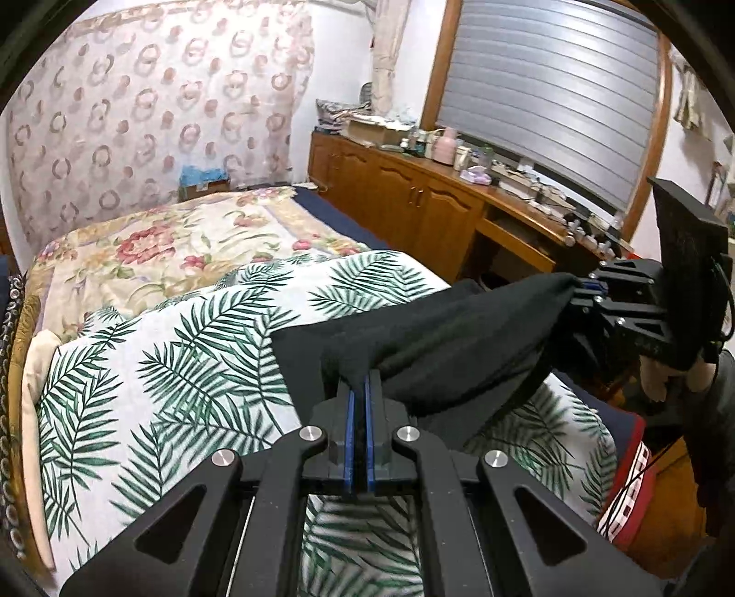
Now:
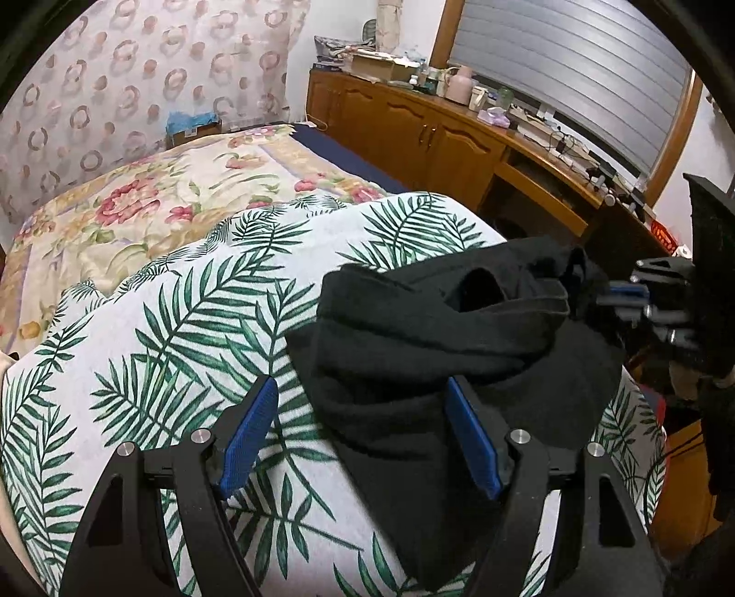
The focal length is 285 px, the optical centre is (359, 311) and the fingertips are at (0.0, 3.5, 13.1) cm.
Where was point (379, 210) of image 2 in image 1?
[343, 264]
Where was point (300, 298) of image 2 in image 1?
[282, 317]
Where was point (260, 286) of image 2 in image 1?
[257, 309]
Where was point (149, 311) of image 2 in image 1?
[184, 318]
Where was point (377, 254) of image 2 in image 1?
[336, 293]
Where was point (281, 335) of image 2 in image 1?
[268, 336]
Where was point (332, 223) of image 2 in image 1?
[308, 273]
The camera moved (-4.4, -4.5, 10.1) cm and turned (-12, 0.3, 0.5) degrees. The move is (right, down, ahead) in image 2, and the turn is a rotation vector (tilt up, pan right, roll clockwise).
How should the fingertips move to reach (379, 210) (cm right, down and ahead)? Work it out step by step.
In image 1: (343, 264)
Lens distortion: small
With the camera's turn undone = (343, 264) rotated by (12, -0.3, -0.5) degrees = (340, 200)
Shift in x = 340 - 379 = -39 px
Pixels from centre = 340 - 359 = -19 px
Depth = (focal length * move right - pixels from centre * move ahead) / shift = (285 * (-4.4) - (-19) * 10.1) / (-39) = (-1254 - (-191.9)) / (-39) = -1062.1 / (-39) = 27.2 cm
Right of the camera: about 2.0 cm
Down from the camera: about -10.1 cm
Offset = (right, down, depth) - fingertips = (2.0, -10.1, 27.2) - (0.0, 3.5, 13.1) = (2.0, -13.6, 14.1) cm
Between the fingers? no
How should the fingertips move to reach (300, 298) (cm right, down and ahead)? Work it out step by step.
In image 1: (282, 317)
Lens distortion: small
With the camera's turn undone = (282, 317) rotated by (12, -0.3, -0.5) degrees = (279, 257)
Shift in y = 257 - 298 = -41 px
Pixels from centre = 257 - 311 = -54 px
Depth = (focal length * move down - pixels from centre * move ahead) / shift = (285 * (-4.5) - (-54) * 10.1) / (-41) = (-1282.5 - (-545.4)) / (-41) = -737.1 / (-41) = 18.0 cm
Right of the camera = (x - centre x) * depth / focal length = (300 - 359) * 18.0 / 285 = -3.7 cm
Down from the camera = (y - centre y) * depth / focal length = (298 - 311) * 18.0 / 285 = -0.8 cm
Offset = (right, down, depth) - fingertips = (-3.7, -0.8, 18.0) - (0.0, 3.5, 13.1) = (-3.7, -4.3, 4.9) cm
Between the fingers? no
